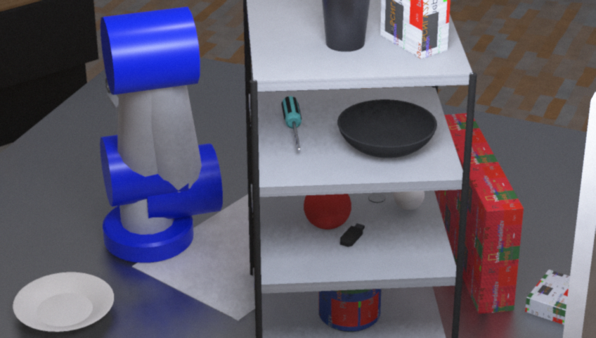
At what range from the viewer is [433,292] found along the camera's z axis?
1.981m

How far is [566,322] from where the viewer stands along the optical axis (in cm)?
148.6

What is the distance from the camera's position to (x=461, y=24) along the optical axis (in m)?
4.616

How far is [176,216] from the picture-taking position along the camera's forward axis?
2.083 meters

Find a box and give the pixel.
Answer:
[549,297]

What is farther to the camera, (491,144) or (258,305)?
(491,144)

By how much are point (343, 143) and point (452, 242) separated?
0.388 m

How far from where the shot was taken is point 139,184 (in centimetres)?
201.3

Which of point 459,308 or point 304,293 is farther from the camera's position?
point 304,293

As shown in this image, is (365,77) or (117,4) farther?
(117,4)

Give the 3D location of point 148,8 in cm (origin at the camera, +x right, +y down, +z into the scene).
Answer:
(-51.5, -55.1, 473.3)

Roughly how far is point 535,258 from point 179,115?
1.934 feet

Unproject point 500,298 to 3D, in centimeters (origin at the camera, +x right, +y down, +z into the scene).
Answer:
(28.7, 18.3, 195.2)

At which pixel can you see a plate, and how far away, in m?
(63, 301), 1.983 m

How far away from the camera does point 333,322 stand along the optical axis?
1895 millimetres

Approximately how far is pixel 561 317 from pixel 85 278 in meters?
0.689

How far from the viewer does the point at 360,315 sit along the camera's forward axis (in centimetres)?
188.3

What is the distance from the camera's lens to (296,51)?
1.669m

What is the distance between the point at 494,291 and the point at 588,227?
0.539m
